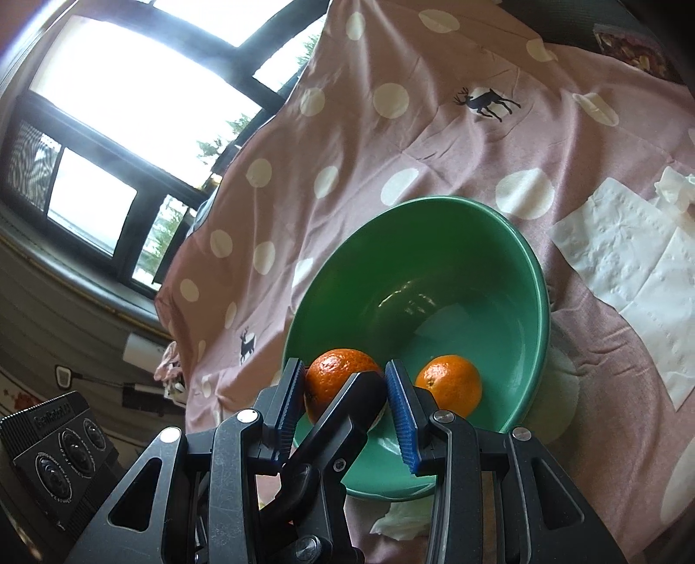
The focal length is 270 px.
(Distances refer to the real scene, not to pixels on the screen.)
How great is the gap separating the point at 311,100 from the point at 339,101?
0.217ft

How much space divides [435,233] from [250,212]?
475 millimetres

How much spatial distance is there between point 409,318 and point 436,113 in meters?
0.327

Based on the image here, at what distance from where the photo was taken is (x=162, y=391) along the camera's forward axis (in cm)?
121.0

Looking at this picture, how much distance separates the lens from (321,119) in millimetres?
443

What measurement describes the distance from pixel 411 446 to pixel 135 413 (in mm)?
2345

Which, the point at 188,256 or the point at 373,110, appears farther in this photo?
the point at 188,256

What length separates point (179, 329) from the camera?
0.697 meters

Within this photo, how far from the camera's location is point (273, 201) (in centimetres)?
52.0

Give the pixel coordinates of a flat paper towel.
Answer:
(630, 260)

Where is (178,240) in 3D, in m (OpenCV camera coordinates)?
(-0.892, -0.306, 1.201)

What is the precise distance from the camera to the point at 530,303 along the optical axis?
0.135 meters

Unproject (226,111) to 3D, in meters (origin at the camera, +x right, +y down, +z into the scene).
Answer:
(-0.552, -0.861, 0.925)

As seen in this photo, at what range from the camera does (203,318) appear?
68.4 centimetres

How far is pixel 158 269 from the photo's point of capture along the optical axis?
1247 mm

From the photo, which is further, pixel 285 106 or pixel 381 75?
pixel 285 106

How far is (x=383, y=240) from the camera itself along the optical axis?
221 mm

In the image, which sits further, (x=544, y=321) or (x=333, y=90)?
(x=333, y=90)
